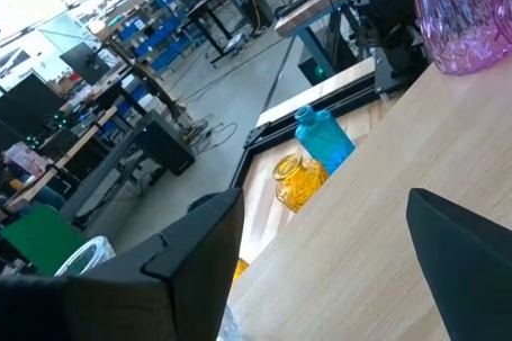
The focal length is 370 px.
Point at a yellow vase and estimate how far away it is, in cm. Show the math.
Location: (299, 172)
Edge pixels: (278, 197), (312, 160)
Size in pixels = √((312 − 278)² + (197 − 160)²) = 50 px
True size ≈ 6.5 cm
Depth = focal length × true size / size in pixels = 370 × 6.5 / 50 = 48.1 cm
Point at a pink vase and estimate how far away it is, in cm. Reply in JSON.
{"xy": [467, 44], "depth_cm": 28.5}
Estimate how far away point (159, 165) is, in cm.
390.1
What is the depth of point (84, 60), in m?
3.97
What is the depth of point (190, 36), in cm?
557.7
